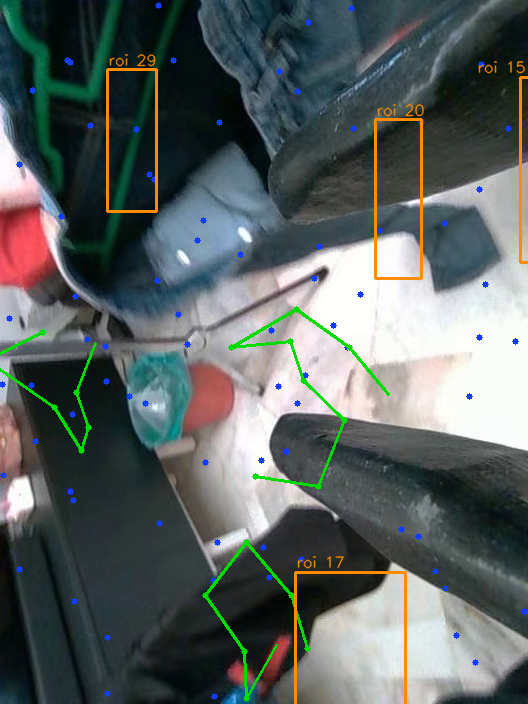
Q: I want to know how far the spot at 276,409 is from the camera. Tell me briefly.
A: Estimated at 46.7 in.
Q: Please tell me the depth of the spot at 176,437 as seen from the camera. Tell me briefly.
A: Its depth is about 46.9 in.
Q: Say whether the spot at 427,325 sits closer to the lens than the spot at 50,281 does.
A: yes
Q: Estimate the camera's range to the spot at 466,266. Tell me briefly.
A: Estimated at 31.3 in.
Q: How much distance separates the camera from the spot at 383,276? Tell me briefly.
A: Approximately 36.7 in.
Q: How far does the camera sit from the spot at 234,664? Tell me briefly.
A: About 17.1 in from the camera.
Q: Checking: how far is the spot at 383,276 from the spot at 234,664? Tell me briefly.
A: Somewhere around 29.0 in.
